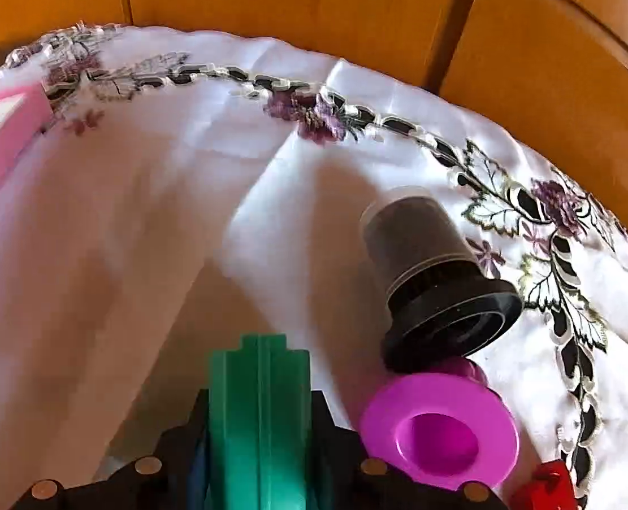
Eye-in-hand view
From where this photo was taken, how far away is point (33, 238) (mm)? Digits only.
127

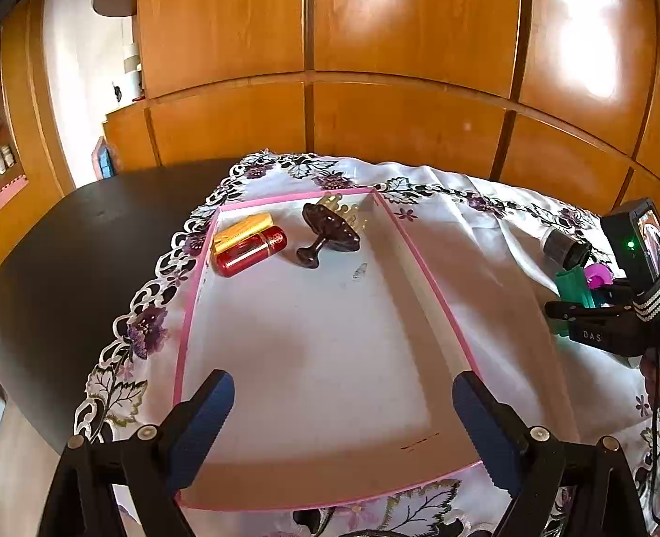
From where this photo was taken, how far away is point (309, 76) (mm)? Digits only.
428

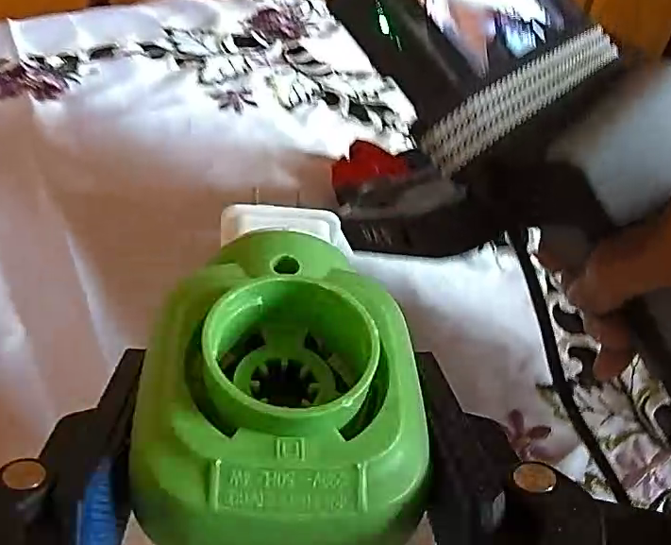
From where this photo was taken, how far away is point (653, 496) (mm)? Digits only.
198

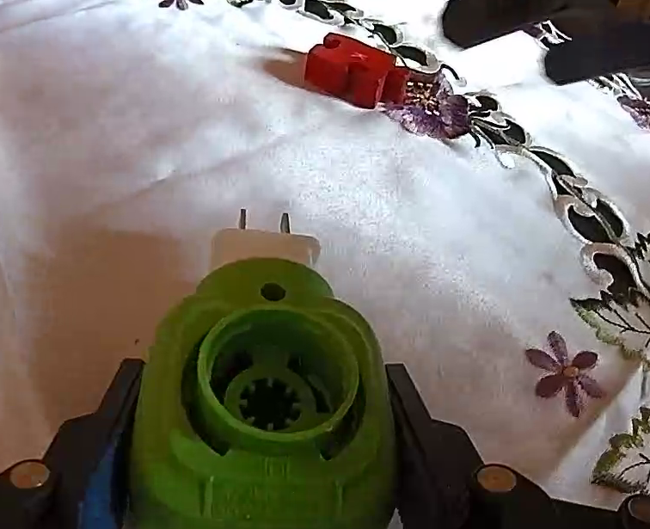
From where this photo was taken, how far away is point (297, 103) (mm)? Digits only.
210

